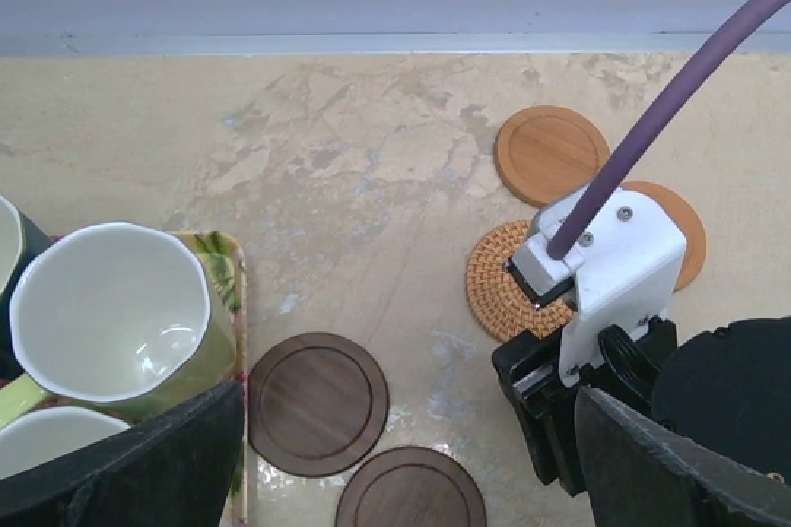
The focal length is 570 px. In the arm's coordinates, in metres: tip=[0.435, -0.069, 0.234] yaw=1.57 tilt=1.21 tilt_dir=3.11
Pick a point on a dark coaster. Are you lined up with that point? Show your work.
Dark coaster: at (318, 389)
Going straight down, the gripper lands at: (392, 471)
Gap right in the image ≈ -0.047 m
Gap up in the image ≈ 0.050 m
Image right, in the arm's axes = (cos(yaw), sin(yaw)) = (cos(1.57), sin(1.57)) = (0.001, 1.000)
Image up, in the arm's axes = (-sin(yaw), cos(yaw)) = (-1.000, 0.001)
Move = gap right · image right + gap up · image up = -0.047 · (0.001, 1.000) + 0.050 · (-1.000, 0.001) = (-0.050, -0.047) m
Goal = tip + move = (0.435, -0.069) + (-0.050, -0.047) = (0.385, -0.116) m
Distance to move = √((-0.050)² + (-0.047)²) = 0.069 m
Lined up (within 0.02 m)? 0.069 ≥ 0.02, so no
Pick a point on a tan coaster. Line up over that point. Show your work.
Tan coaster: at (552, 151)
Going straight down, the gripper lands at: (392, 471)
Gap right in the image ≈ 0.115 m
Gap up in the image ≈ 0.236 m
Image right, in the arm's axes = (cos(yaw), sin(yaw)) = (cos(1.57), sin(1.57)) = (0.001, 1.000)
Image up, in the arm's axes = (-sin(yaw), cos(yaw)) = (-1.000, 0.001)
Move = gap right · image right + gap up · image up = 0.115 · (0.001, 1.000) + 0.236 · (-1.000, 0.001) = (-0.236, 0.115) m
Goal = tip + move = (0.435, -0.069) + (-0.236, 0.115) = (0.199, 0.046) m
Distance to move = √((-0.236)² + 0.115²) = 0.263 m
Lined up already (within 0.02 m)? 0.263 ≥ 0.02, so no
